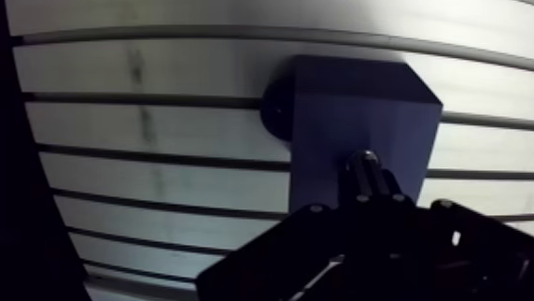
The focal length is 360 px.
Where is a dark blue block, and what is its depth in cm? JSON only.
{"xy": [367, 107], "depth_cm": 16.9}
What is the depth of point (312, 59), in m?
0.220
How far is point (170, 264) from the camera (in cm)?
32.8
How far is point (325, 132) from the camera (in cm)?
17.6
